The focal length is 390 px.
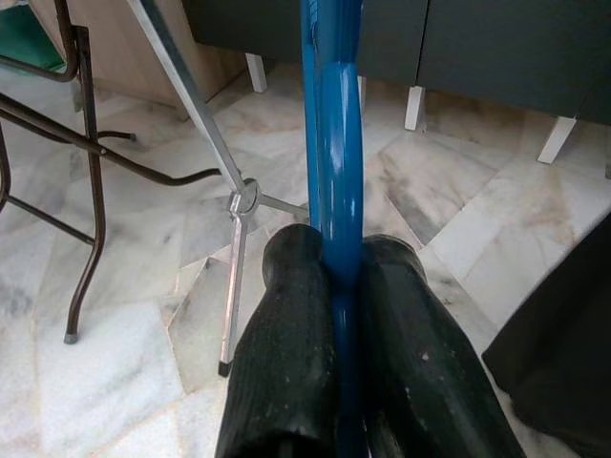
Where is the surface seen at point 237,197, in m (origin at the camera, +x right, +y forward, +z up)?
(-0.125, 0.677, 0.054)

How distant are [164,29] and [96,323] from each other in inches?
27.35

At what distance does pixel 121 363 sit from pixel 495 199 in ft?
3.172

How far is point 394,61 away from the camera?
3.154 ft

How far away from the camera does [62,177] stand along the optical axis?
1210 millimetres

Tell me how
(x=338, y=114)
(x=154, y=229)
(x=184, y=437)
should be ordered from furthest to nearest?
(x=154, y=229)
(x=184, y=437)
(x=338, y=114)

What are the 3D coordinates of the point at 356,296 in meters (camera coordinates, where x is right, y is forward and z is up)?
(0.010, 0.079, -0.014)

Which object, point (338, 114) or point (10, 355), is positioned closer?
point (338, 114)

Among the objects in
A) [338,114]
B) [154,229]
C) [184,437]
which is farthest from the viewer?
[154,229]

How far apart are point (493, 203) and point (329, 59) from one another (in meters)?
1.027

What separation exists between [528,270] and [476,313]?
171 millimetres

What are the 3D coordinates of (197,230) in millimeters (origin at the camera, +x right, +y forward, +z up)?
(-294, 1023, -4)

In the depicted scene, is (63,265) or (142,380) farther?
(63,265)

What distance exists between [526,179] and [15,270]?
1365 millimetres

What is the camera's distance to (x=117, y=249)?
39.68 inches

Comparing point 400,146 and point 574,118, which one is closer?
point 574,118

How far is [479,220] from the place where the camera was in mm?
963

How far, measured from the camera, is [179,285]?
36.34 inches

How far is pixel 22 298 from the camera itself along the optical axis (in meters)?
0.944

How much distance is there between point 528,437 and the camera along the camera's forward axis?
67.8cm

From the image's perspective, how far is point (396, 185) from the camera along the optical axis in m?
1.060

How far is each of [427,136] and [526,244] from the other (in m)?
0.438

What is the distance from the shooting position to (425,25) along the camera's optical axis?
2.853 feet
